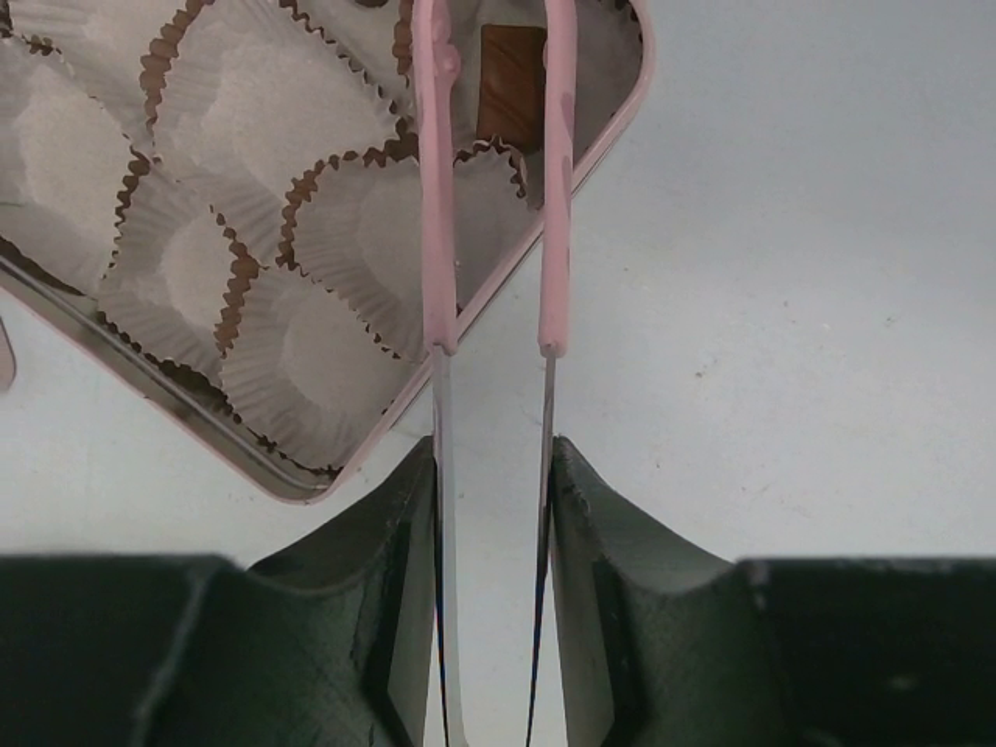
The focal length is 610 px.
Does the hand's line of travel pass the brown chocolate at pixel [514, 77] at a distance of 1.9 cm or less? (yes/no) No
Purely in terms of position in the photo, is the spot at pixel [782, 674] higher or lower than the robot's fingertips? Lower
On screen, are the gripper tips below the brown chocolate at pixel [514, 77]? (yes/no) Yes
